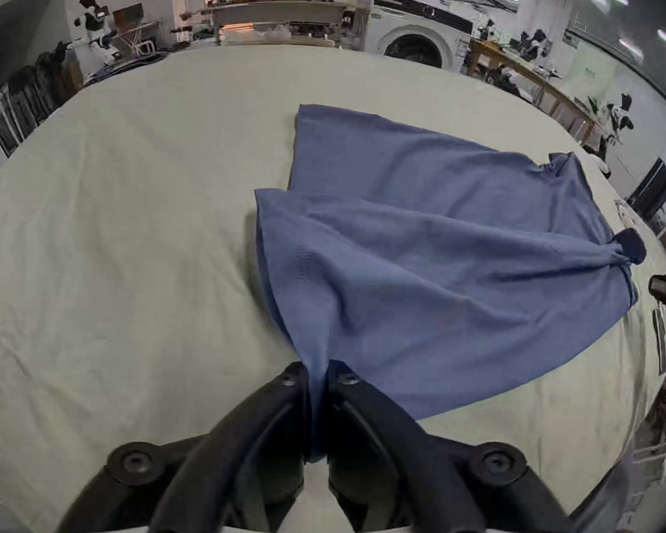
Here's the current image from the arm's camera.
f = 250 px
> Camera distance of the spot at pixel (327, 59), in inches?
Around 19.1 inches.
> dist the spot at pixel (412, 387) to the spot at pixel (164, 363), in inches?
Around 6.4 inches.
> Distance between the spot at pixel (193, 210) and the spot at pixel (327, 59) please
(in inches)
Around 22.9 inches.
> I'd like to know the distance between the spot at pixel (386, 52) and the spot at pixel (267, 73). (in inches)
Around 42.5 inches.
